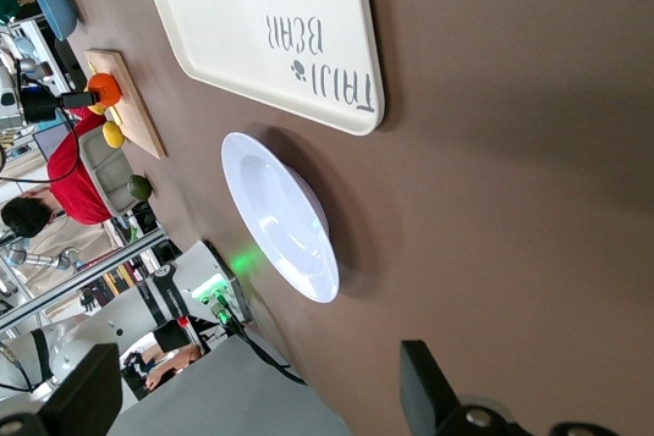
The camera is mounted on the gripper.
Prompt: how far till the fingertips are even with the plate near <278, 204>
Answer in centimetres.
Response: The plate near <278, 204>: 41 centimetres.

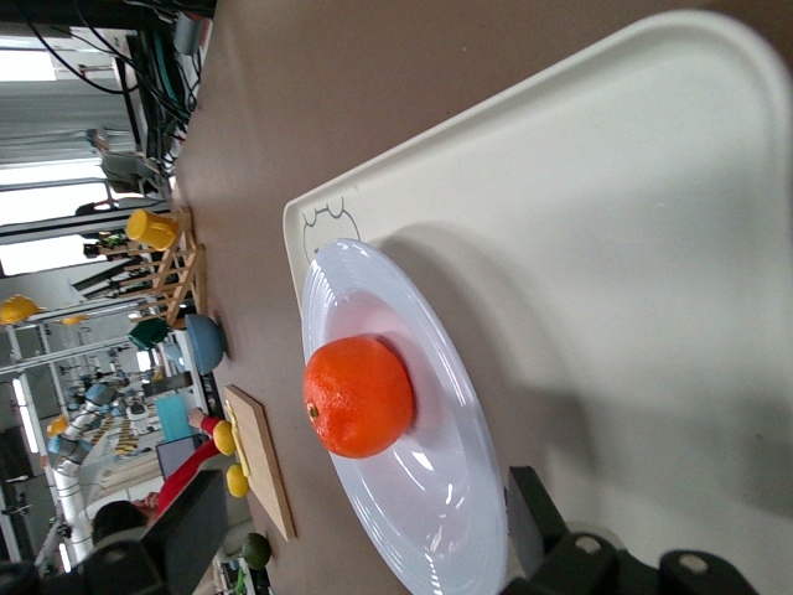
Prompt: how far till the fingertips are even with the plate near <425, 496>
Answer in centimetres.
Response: The plate near <425, 496>: 15 centimetres.

